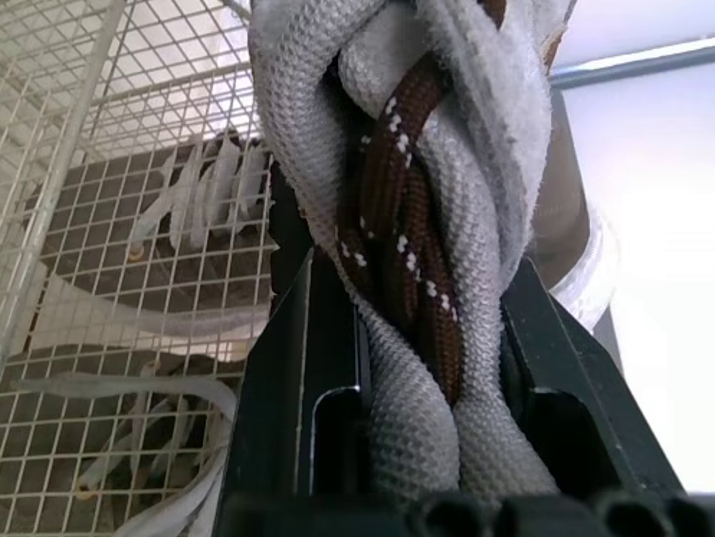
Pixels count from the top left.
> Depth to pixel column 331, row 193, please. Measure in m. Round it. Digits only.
0.07
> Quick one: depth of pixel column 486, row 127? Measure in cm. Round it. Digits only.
6
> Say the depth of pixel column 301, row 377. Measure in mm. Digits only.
60
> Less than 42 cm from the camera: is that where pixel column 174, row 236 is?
yes
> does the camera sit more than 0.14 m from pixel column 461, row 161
no
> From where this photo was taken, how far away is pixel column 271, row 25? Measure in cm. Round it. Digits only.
6
